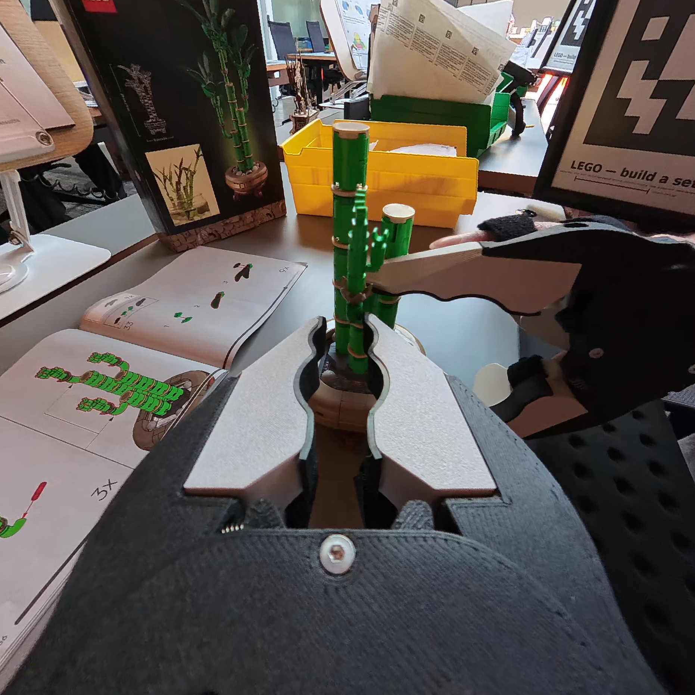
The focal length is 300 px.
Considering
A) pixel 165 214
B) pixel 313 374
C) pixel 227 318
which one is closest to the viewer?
pixel 313 374

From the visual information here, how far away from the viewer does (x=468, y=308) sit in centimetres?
34.2

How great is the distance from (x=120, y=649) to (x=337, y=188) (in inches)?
6.02

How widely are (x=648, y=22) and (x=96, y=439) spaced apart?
0.74m

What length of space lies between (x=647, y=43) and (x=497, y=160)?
31.6 centimetres

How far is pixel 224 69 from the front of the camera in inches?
13.64

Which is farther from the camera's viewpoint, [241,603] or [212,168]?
[212,168]

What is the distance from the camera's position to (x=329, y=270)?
0.39 meters

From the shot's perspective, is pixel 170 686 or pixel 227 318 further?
pixel 227 318

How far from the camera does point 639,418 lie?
0.23 meters

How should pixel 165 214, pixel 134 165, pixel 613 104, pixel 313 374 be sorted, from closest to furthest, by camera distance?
pixel 313 374
pixel 134 165
pixel 165 214
pixel 613 104

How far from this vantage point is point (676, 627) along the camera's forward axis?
0.473ft

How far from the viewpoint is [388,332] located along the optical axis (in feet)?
0.39

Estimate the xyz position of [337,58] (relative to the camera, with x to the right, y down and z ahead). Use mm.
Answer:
(-31, -969, 990)

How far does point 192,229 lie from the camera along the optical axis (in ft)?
1.35

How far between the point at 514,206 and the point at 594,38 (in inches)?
8.62

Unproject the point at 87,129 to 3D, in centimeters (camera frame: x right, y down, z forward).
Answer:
(-29.2, -24.7, 33.5)

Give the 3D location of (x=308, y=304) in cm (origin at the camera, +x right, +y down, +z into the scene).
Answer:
(-4.4, -5.0, 34.3)

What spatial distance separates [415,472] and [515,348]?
279mm

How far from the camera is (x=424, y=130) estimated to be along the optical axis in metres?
0.55

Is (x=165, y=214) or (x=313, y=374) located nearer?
(x=313, y=374)

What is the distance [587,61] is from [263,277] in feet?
1.79

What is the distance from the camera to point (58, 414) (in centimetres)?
23.5
